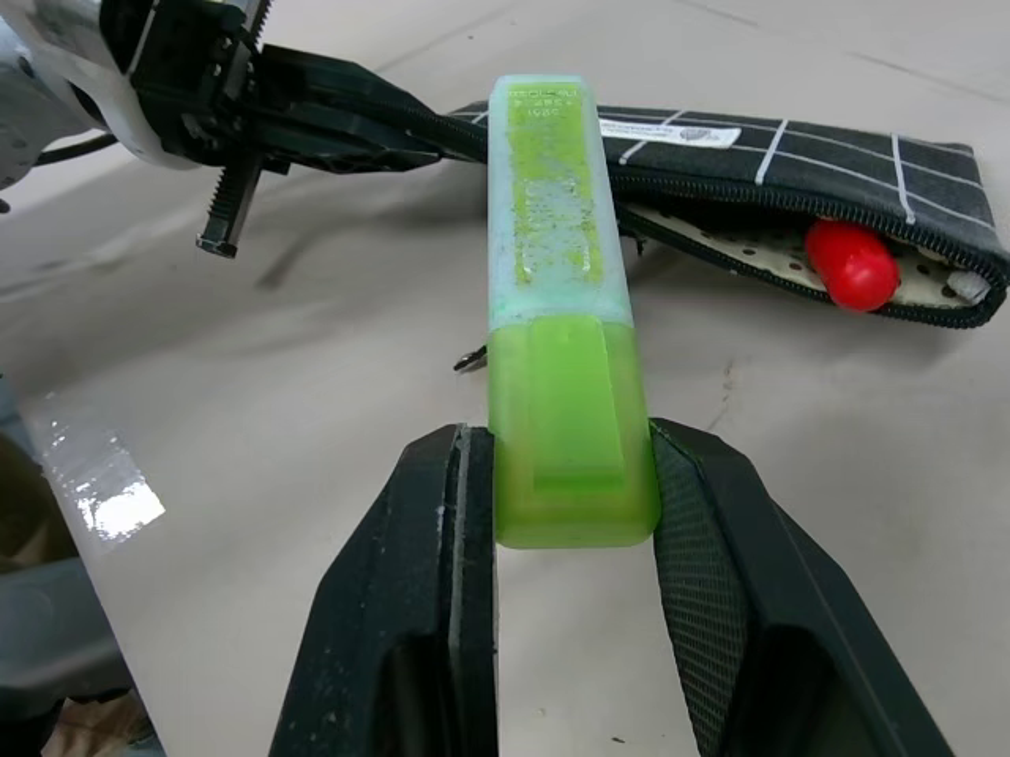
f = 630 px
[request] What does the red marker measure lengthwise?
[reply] 27 millimeters.
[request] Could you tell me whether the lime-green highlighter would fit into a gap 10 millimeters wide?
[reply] No.
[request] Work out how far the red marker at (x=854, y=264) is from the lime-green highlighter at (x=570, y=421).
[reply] 123 millimeters.
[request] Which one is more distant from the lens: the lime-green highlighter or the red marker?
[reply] The red marker.
